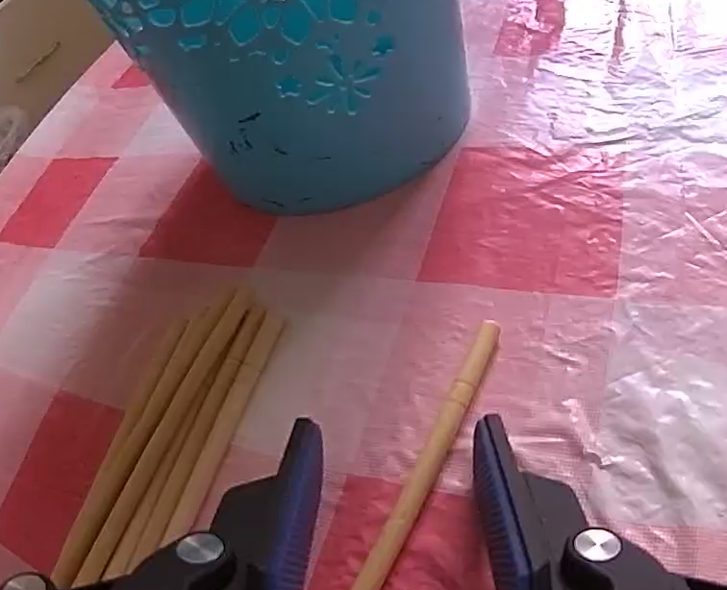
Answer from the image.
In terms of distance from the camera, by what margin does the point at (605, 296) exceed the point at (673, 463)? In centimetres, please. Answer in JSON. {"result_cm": 3.1}
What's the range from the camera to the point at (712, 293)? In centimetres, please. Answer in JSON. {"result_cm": 13.0}
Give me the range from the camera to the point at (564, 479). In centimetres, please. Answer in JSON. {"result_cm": 11.6}
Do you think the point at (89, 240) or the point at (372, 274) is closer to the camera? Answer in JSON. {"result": "point at (372, 274)"}
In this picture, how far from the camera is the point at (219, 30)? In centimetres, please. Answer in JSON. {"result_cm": 13.3}
